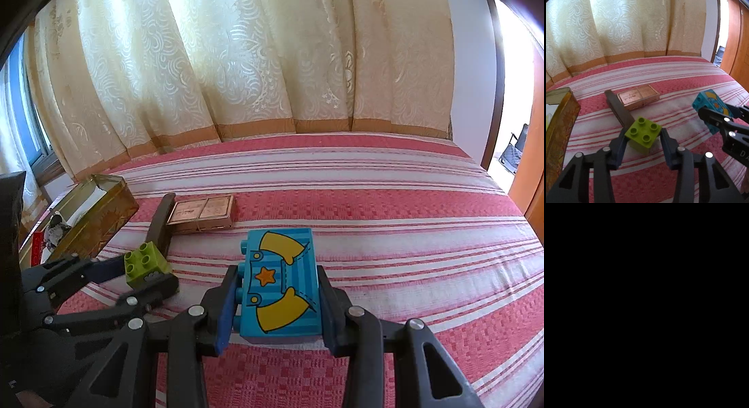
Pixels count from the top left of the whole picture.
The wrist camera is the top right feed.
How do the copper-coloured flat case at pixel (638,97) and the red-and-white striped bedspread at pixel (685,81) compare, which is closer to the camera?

copper-coloured flat case

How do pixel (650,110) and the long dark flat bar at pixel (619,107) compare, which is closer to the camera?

long dark flat bar at pixel (619,107)

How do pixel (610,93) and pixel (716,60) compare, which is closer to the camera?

pixel (610,93)

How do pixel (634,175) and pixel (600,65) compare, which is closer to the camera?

pixel (634,175)

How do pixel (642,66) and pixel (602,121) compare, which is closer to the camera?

pixel (602,121)

